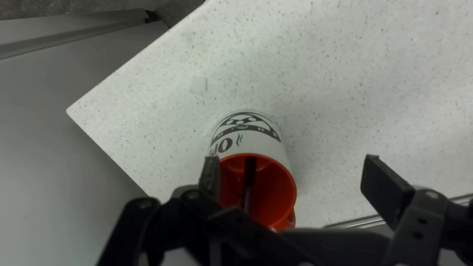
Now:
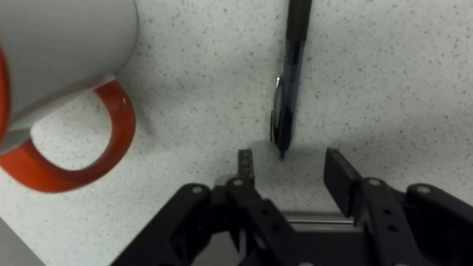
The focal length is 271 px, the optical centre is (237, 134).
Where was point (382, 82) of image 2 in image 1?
[422, 130]
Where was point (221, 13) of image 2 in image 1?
[327, 123]
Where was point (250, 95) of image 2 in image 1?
[349, 155]
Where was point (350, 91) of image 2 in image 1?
[405, 139]
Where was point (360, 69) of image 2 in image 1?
[407, 128]
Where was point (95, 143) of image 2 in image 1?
hidden
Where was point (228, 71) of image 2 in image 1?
[335, 147]
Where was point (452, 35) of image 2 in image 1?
[452, 100]
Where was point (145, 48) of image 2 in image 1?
[290, 148]
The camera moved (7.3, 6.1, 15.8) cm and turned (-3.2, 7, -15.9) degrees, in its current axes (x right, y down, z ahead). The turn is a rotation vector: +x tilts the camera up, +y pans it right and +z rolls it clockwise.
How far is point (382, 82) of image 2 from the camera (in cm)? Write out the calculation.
In image 1: (422, 130)
Lens distortion: small
Without the rotation = (422, 130) rotated by (3.2, -7, 15.9) degrees = (374, 159)
Disparity in y = 159 - 82 = 77 px
Pixels from centre = 159 - 134 = 25 px
Depth = (focal length * move down - pixels from centre * move ahead) / disparity = (271 * 6.1 - 25 * 15.8) / 77 = (1653.1 - 395) / 77 = 1258.1 / 77 = 16.3 cm
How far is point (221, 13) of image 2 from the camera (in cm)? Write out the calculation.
In image 1: (327, 123)
Lens distortion: small
Without the rotation = (327, 123) rotated by (3.2, -7, 15.9) degrees = (294, 128)
Disparity in y = 128 - 13 = 115 px
Pixels from centre = 128 - 134 = -6 px
Depth = (focal length * move down - pixels from centre * move ahead) / disparity = (271 * 6.1 - (-6) * 15.8) / 115 = (1653.1 - (-94.8)) / 115 = 1747.9 / 115 = 15.2 cm
